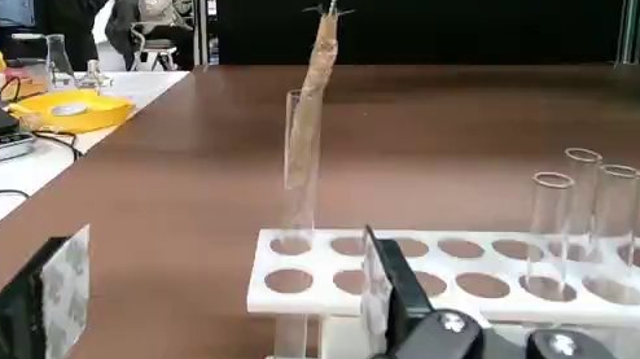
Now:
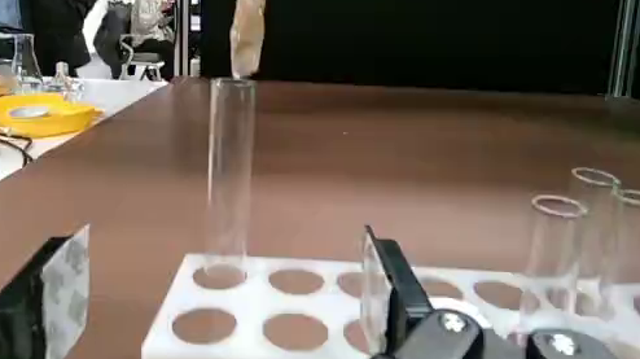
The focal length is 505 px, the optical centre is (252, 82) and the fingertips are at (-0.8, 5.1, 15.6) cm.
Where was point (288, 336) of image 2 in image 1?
[354, 285]
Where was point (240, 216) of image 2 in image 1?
[309, 199]
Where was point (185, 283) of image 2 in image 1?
[266, 251]
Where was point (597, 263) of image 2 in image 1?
[587, 221]
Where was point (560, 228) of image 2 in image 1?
[555, 197]
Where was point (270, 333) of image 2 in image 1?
[340, 284]
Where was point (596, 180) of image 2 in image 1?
[584, 158]
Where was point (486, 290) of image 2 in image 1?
[500, 246]
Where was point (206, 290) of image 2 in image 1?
[283, 256]
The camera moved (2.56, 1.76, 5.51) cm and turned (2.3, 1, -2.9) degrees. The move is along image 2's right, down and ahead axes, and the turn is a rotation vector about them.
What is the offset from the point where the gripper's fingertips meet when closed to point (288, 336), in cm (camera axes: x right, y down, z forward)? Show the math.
Same point in image 1: (354, 285)
Lens distortion: small
Corrected for the turn = (354, 285) rotated by (-2.3, -1, 2.9) degrees = (336, 313)
Parallax in x = 336 - 288 = 48 px
Pixels from centre = 336 - 252 = 84 px
Depth = (focal length * move right - pixels from centre * move ahead) / parallax = (505 * 2.56 - 84 * 5.51) / 48 = (1292.8 - 462.84) / 48 = 829.96 / 48 = 17.3 cm
Right of the camera = (x - centre x) * depth / focal length = (288 - 252) * 17.3 / 505 = 1.2 cm
Down from the camera = (y - centre y) * depth / focal length = (336 - 82) * 17.3 / 505 = 8.7 cm
Offset = (right, down, depth) - fingertips = (1.2, 8.7, 17.3) - (-0.8, 5.1, 15.6) = (2.0, 3.6, 1.7) cm
Would the fingertips close on that exact spot? no
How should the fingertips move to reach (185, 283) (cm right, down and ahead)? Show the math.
Same point in image 1: (266, 251)
Lens distortion: small
Corrected for the turn = (266, 251) rotated by (-2.3, -1, 2.9) degrees = (248, 274)
Parallax in x = 248 - 185 = 63 px
Pixels from centre = 248 - 252 = -4 px
Depth = (focal length * move right - pixels from centre * move ahead) / parallax = (505 * 2.56 - (-4) * 5.51) / 63 = (1292.8 - (-22.04)) / 63 = 1314.84 / 63 = 20.9 cm
Right of the camera = (x - centre x) * depth / focal length = (185 - 252) * 20.9 / 505 = -2.8 cm
Down from the camera = (y - centre y) * depth / focal length = (283 - 82) * 20.9 / 505 = 8.3 cm
Offset = (right, down, depth) - fingertips = (-2.8, 8.3, 20.9) - (-0.8, 5.1, 15.6) = (-2.0, 3.2, 5.3) cm
Would the fingertips close on that exact spot? no
